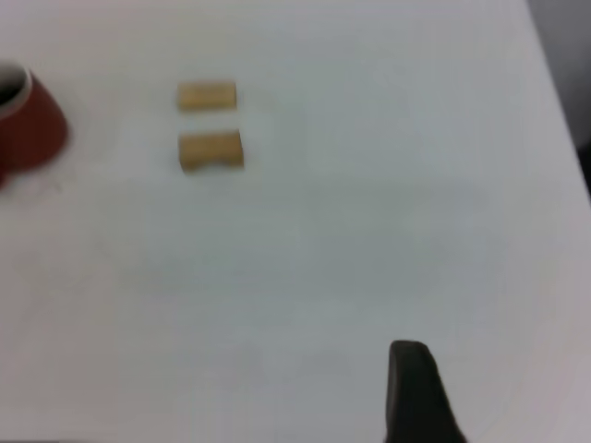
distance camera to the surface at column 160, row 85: 65.8cm
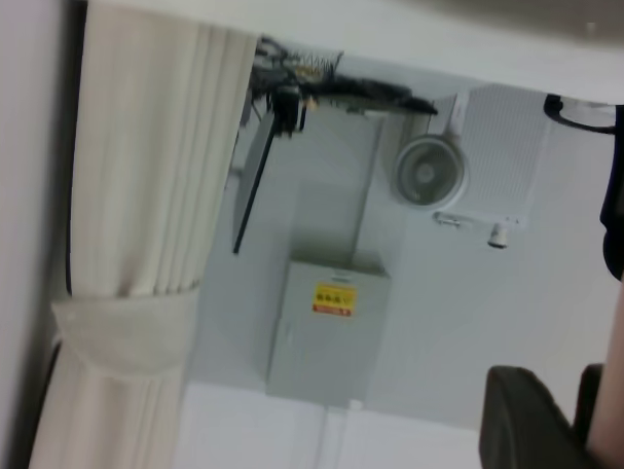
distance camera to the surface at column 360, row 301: 341.2cm
